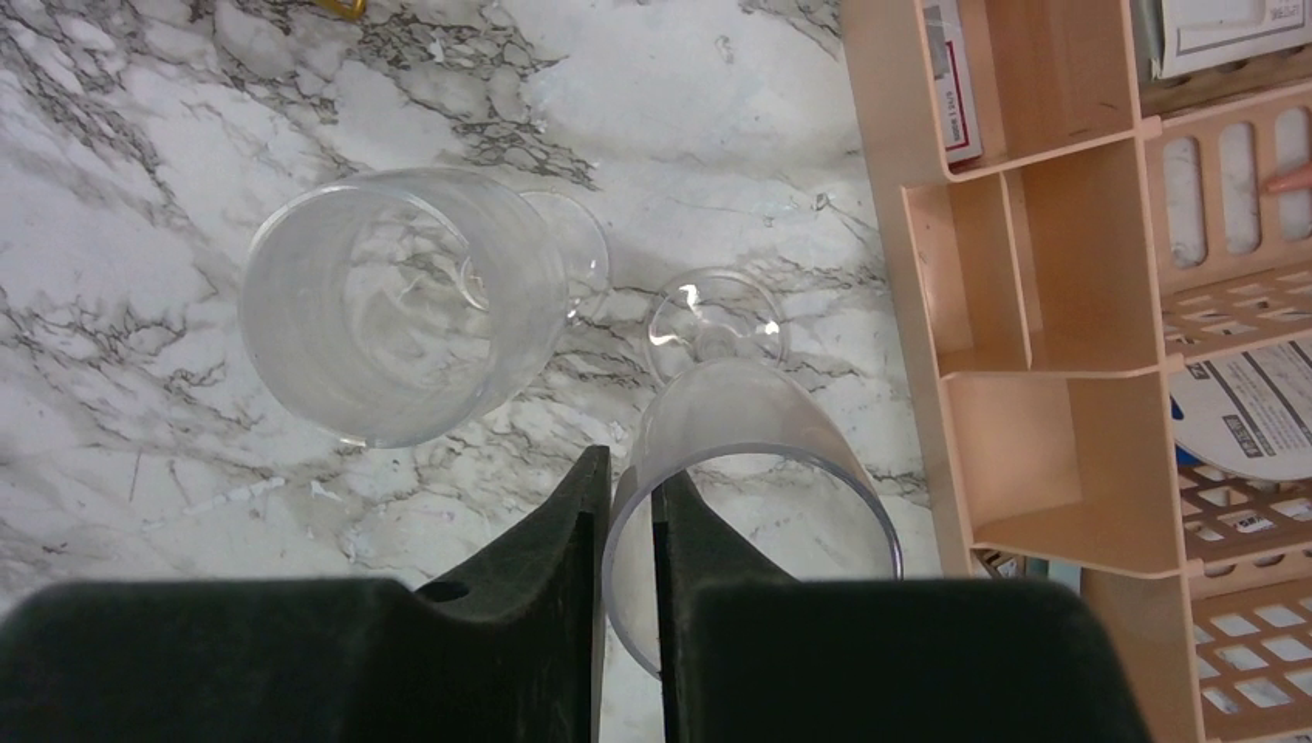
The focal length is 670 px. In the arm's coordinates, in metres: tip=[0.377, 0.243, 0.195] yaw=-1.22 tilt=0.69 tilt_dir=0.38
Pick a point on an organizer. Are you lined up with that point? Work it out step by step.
Organizer: at (1054, 305)
Spot straight below the gripper: (658, 349)
Offset right in the image: about 0.173 m
Offset up in the image: about 0.023 m
Image right, in the arm's axes = (cos(yaw), sin(yaw)) = (cos(-1.22), sin(-1.22)) = (0.344, -0.939)
Image up, in the arm's axes = (-sin(yaw), cos(yaw)) = (0.939, 0.344)
Move = offset right * image right + offset up * image up = 0.173 * (0.344, -0.939) + 0.023 * (0.939, 0.344) = (0.081, -0.155) m
Target = tip + move = (0.377, 0.243) + (0.081, -0.155) = (0.458, 0.088) m
Length of the move = sqrt(0.081^2 + (-0.155)^2) = 0.175 m
Lined up (within 0.02 m)? 0.175 >= 0.02, so no
